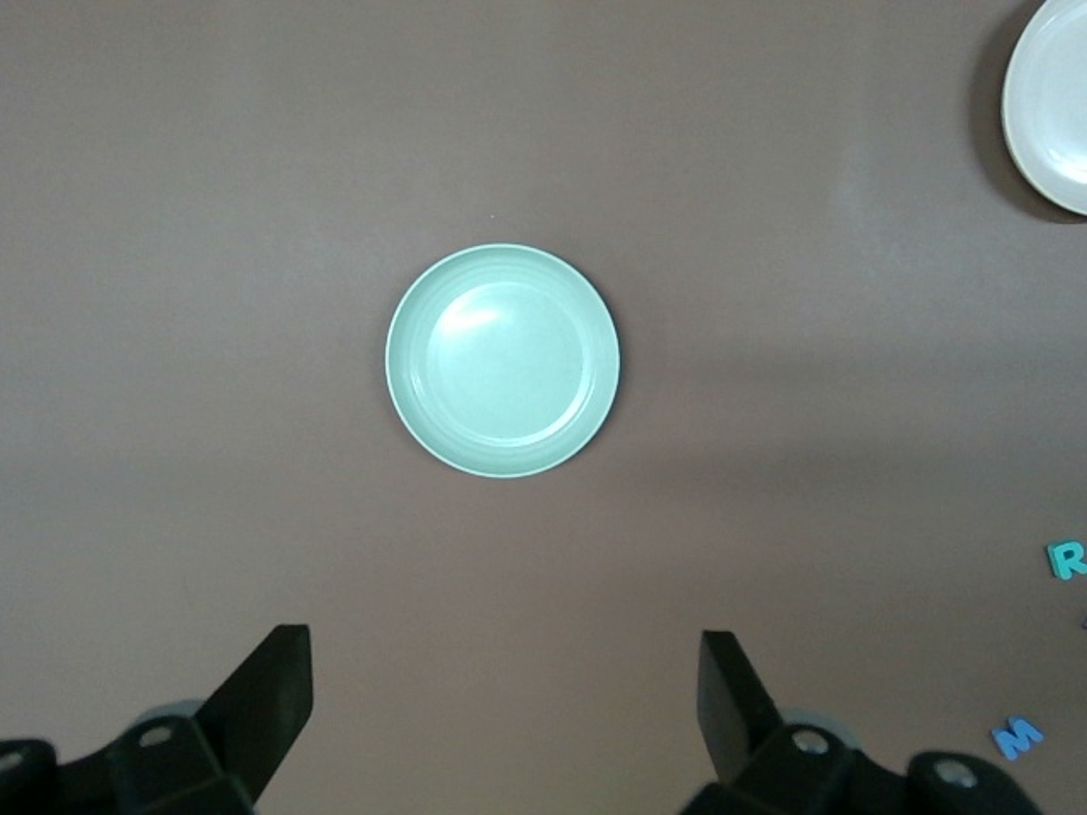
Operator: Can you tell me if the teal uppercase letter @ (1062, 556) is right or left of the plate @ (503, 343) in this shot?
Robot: right
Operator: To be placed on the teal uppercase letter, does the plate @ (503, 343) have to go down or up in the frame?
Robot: down
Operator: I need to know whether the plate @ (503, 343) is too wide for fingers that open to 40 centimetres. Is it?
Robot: Nope.
